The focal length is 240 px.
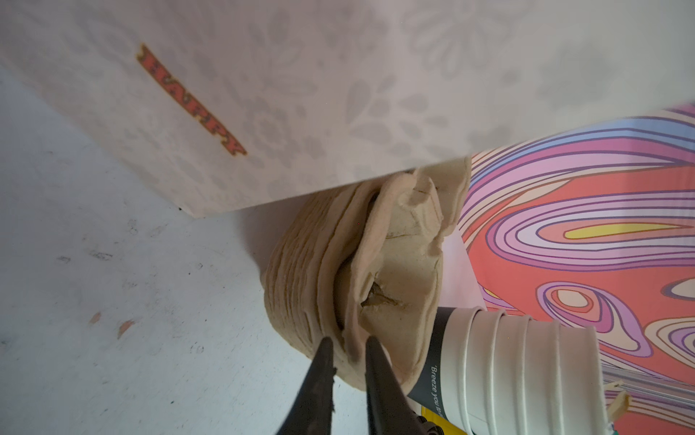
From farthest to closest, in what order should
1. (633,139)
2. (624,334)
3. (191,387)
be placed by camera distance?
(624,334)
(633,139)
(191,387)

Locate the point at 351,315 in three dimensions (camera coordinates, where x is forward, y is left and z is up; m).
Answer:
(0.102, -0.001, -0.040)

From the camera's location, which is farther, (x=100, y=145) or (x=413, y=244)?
(x=413, y=244)

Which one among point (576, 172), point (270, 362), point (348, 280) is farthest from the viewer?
point (576, 172)

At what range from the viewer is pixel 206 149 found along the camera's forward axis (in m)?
0.08

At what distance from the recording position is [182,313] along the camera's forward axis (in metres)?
0.14

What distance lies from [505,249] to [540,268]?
0.274 ft

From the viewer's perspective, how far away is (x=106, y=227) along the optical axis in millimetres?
118

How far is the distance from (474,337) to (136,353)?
20.4 centimetres

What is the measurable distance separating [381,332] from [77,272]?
0.16 meters

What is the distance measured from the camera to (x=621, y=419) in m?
0.58

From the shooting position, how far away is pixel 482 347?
6.54 inches

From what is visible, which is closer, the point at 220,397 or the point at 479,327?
the point at 220,397

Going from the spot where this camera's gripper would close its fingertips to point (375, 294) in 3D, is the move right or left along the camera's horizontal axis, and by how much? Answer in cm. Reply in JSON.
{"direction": "right", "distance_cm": 2.0}

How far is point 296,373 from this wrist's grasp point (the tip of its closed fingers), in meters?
0.12

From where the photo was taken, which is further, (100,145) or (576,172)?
(576,172)

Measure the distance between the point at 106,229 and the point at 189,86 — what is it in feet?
0.33

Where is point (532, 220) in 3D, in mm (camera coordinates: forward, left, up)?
(486, -367, -12)

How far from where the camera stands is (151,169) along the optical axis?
0.370 ft

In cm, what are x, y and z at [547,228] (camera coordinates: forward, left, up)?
(48.2, -39.6, -2.6)

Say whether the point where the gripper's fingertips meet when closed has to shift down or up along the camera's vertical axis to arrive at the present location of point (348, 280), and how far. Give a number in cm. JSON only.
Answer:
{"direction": "up", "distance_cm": 2.2}

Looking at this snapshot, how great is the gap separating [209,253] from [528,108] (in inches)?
6.54

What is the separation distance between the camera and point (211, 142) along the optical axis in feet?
0.25

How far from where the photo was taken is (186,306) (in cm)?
14.0

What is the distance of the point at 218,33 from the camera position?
0.05 metres

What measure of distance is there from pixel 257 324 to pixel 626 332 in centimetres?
81.4

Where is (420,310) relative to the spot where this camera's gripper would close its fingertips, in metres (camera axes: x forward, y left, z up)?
(0.069, -0.048, -0.011)
